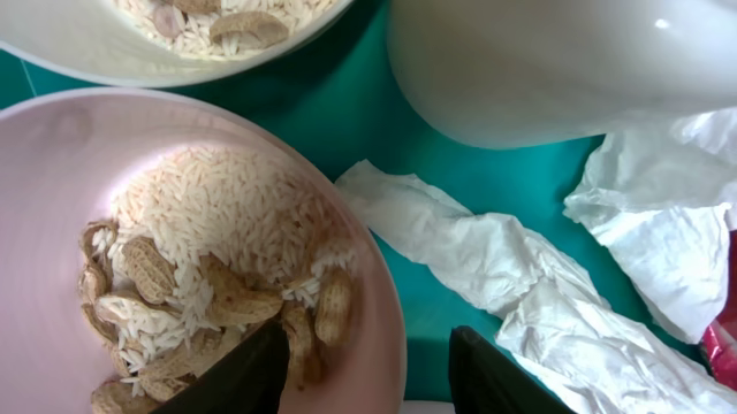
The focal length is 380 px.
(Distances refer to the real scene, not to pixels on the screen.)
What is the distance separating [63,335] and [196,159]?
0.222ft

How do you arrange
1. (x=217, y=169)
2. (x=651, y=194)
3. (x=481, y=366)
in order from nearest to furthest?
1. (x=481, y=366)
2. (x=651, y=194)
3. (x=217, y=169)

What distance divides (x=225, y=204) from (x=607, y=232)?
11.4 centimetres

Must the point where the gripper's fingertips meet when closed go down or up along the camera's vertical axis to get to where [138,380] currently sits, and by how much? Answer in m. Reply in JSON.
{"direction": "down", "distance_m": 0.022}

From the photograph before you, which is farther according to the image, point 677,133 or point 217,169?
point 217,169

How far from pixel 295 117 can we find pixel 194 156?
3.4cm

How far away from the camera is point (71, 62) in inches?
2.97

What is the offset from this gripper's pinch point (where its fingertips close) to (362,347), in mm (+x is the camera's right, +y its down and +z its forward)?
(-1, 8, 15)

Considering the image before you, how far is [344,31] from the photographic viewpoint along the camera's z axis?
11.5cm

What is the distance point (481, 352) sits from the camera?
7.6 cm

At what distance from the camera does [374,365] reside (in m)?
0.101

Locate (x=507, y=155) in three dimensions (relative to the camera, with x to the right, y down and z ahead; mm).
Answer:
(44, -17, 120)

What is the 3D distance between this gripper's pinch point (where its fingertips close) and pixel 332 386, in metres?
0.034

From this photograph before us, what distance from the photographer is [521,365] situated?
0.122 metres

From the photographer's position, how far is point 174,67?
9.3 centimetres

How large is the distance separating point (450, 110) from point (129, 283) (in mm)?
111

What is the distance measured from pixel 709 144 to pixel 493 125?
4.5cm

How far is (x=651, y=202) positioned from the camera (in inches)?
3.69

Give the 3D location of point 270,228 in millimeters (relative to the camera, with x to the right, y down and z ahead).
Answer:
(-31, 6, 115)

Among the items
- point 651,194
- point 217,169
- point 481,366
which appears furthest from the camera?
point 217,169

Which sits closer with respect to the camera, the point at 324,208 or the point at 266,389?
the point at 266,389

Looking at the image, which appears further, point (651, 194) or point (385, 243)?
point (385, 243)

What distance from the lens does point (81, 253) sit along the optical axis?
0.389ft

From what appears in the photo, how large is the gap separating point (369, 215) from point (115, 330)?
88 millimetres

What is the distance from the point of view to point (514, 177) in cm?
12.2

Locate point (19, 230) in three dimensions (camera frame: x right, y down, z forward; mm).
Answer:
(-94, 6, 99)

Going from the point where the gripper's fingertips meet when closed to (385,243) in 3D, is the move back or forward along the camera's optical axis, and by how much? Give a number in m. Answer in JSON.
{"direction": "forward", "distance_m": 0.030}
